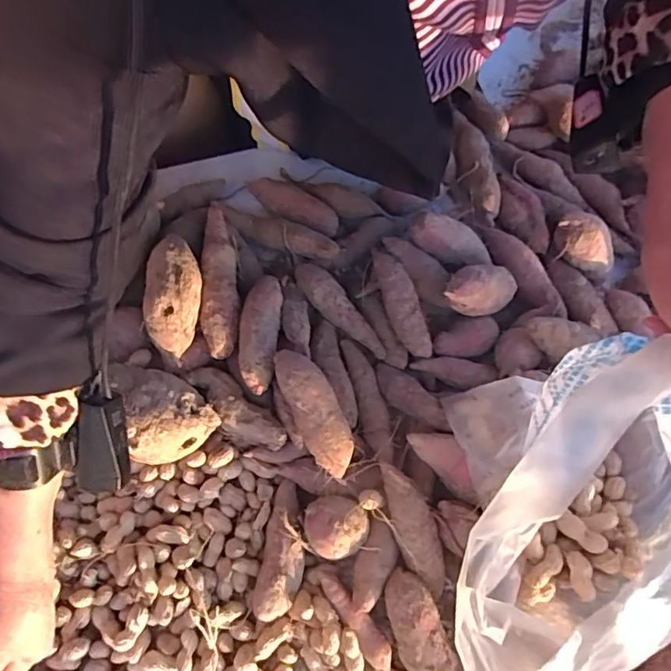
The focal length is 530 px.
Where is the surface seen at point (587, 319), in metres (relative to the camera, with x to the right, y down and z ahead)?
(0.266, -0.016, 0.567)

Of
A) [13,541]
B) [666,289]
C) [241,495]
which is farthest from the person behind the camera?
[241,495]

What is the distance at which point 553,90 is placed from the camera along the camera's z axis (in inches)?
25.04

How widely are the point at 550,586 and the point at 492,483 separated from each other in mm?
88

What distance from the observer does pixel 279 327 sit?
53.1 cm

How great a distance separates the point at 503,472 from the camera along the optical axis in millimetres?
448

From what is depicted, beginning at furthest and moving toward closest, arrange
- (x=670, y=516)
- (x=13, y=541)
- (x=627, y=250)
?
1. (x=627, y=250)
2. (x=670, y=516)
3. (x=13, y=541)

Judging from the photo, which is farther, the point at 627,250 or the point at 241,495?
the point at 627,250

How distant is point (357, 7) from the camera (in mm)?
230

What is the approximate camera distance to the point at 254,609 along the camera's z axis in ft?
1.543

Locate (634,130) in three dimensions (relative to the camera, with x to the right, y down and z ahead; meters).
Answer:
(0.196, -0.134, 0.353)

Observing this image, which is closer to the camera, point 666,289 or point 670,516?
point 666,289

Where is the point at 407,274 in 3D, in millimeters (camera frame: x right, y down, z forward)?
(72, -61, 541)

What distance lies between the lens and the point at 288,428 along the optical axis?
0.496 meters

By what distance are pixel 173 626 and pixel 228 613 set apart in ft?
0.168

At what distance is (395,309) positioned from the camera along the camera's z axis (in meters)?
0.528

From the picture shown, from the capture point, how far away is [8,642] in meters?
0.382

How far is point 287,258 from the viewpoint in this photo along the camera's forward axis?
60.8 centimetres

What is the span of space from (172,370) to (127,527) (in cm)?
15.0

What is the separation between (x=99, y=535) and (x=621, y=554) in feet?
1.490

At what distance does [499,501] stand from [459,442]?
16.4 centimetres

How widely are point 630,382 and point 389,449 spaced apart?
0.241m

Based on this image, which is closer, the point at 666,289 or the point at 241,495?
the point at 666,289
